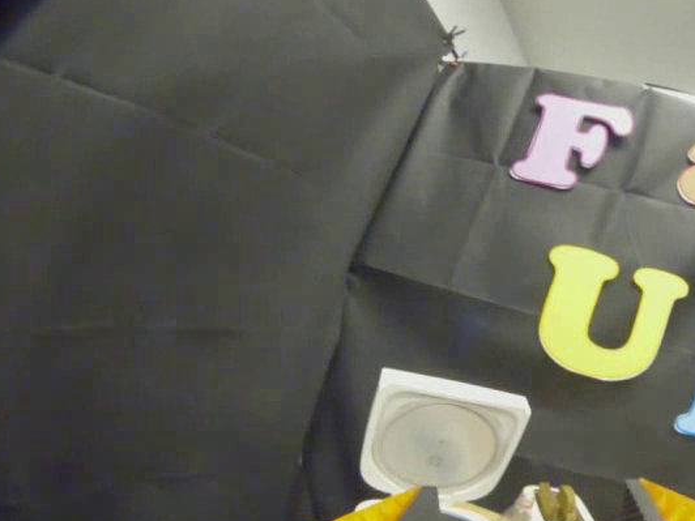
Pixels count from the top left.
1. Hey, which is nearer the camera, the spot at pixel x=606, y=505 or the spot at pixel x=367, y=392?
The spot at pixel x=606, y=505
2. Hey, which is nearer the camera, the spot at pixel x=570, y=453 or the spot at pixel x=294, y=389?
The spot at pixel x=570, y=453
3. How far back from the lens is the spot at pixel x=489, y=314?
104.5cm
